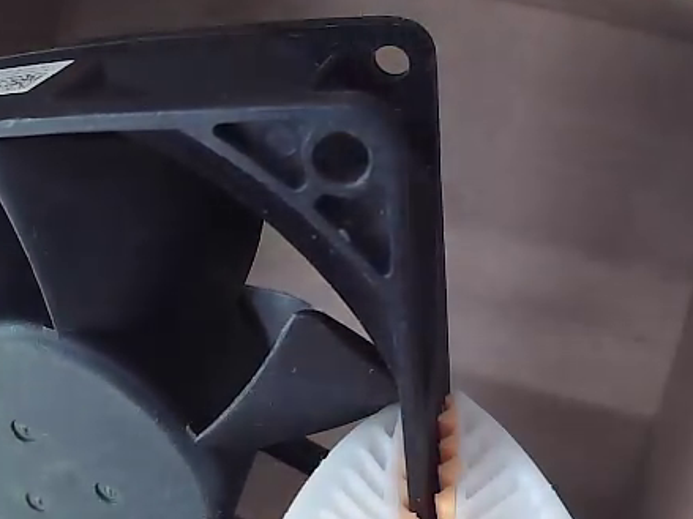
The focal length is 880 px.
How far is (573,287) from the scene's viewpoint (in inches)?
7.21

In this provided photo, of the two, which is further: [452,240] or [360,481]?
[452,240]

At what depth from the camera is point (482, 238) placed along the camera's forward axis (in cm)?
18.7

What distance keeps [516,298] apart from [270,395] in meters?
0.085

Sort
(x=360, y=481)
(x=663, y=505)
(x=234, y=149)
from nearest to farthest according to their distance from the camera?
(x=234, y=149), (x=360, y=481), (x=663, y=505)

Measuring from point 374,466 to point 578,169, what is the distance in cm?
8.7

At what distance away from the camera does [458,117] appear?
18.3 centimetres

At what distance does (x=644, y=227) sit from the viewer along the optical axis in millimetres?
175

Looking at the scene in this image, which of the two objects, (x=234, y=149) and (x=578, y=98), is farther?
(x=578, y=98)

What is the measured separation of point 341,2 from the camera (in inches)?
7.23

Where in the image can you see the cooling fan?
(141, 350)

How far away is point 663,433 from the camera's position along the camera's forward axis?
6.79 inches

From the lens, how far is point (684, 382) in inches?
6.50

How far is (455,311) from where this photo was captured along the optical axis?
0.632ft

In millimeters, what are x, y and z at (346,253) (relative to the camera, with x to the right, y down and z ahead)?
(0, -1, 101)

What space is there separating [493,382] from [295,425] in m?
0.083

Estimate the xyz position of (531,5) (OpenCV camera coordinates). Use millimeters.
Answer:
(38, -53, 172)

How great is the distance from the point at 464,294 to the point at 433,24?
0.196 feet
